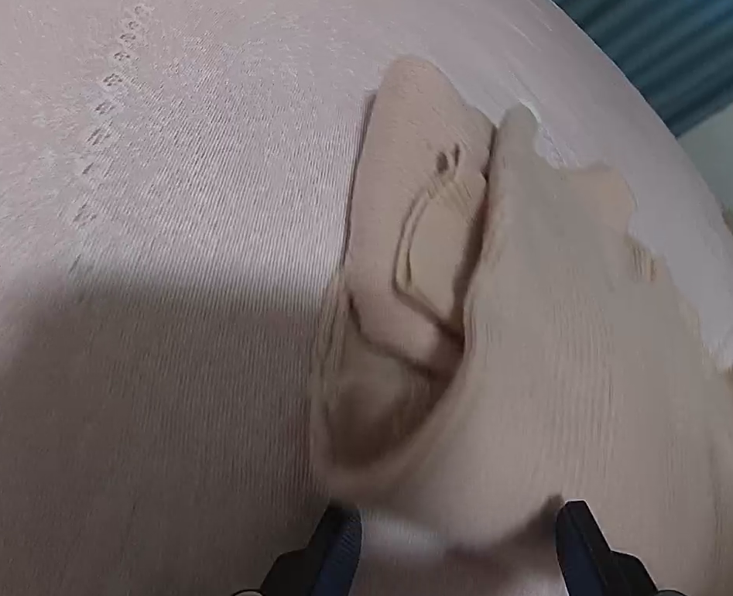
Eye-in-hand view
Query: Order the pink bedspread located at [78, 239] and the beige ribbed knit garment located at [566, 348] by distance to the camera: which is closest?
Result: the pink bedspread
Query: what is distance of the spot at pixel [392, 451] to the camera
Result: 117 mm
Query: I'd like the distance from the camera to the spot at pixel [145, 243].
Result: 125 mm
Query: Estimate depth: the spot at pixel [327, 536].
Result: 89 mm
